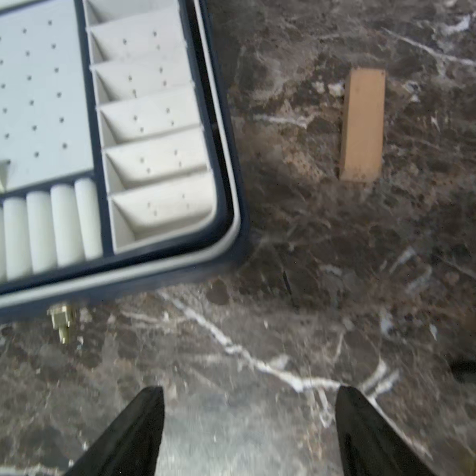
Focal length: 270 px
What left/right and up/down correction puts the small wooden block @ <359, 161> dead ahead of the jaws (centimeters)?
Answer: 7.5 right; 5.4 up
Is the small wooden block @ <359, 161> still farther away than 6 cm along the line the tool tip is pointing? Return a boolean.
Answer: true
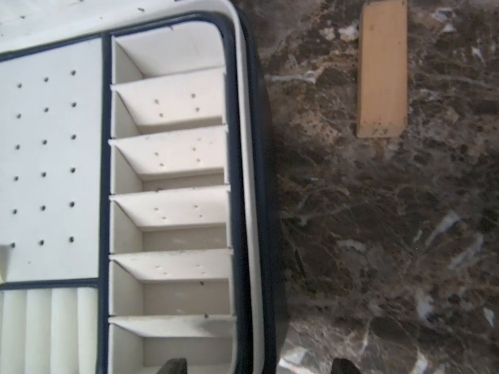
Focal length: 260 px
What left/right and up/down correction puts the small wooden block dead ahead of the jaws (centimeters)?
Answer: 7.1 right; 8.9 up
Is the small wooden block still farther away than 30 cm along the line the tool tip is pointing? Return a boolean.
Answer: false
